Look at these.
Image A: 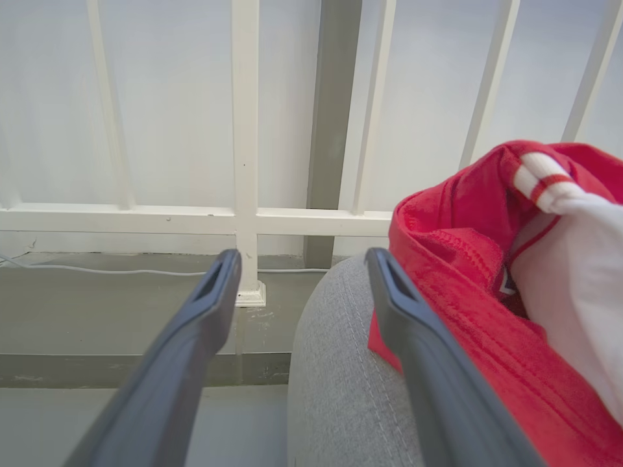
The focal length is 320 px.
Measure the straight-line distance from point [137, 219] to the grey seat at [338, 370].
46.5 centimeters.
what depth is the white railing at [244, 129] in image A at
50.0 centimeters.
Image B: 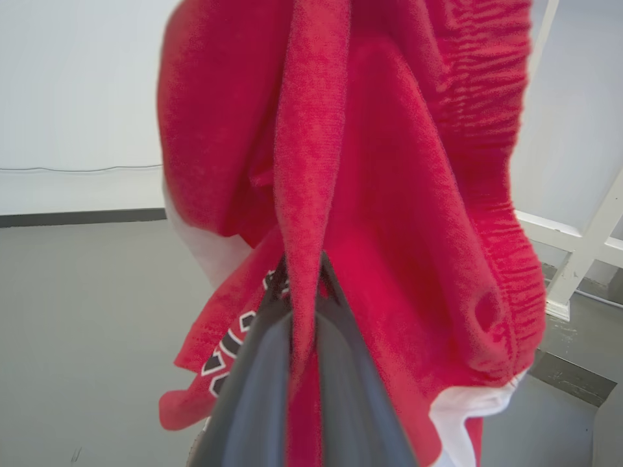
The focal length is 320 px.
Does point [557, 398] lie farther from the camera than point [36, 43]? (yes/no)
No.
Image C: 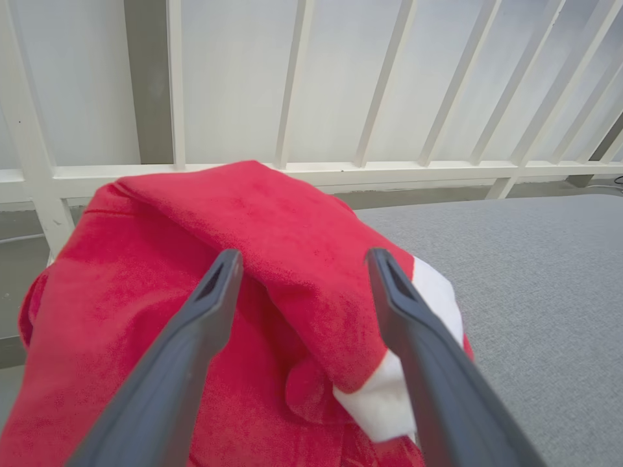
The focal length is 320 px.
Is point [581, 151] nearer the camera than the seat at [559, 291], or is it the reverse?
The seat at [559, 291].
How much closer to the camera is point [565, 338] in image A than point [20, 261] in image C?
36.5 centimeters.
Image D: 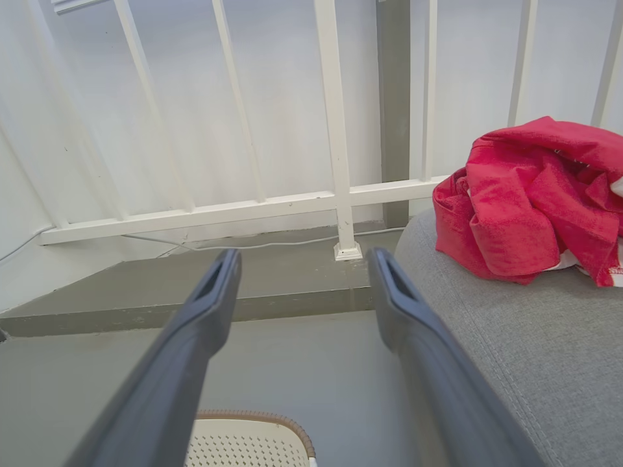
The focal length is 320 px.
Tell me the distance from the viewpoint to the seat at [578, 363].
24.6 centimeters.
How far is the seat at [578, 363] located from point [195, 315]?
29.5 centimeters.
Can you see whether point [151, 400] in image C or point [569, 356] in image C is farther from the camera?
Point [569, 356] in image C.
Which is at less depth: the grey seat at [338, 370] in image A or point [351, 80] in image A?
The grey seat at [338, 370] in image A.
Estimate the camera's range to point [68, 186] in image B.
100.3 centimeters.
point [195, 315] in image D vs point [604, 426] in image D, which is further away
Point [604, 426] in image D.
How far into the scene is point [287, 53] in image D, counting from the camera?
87.4 centimeters.
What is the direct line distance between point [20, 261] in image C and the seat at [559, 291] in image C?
72.2 centimeters.
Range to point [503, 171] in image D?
31.2 centimeters.
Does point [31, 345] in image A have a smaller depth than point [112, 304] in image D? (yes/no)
Yes.
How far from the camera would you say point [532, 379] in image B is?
65.3 centimeters.
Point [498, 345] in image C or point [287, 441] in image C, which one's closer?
Point [287, 441] in image C.
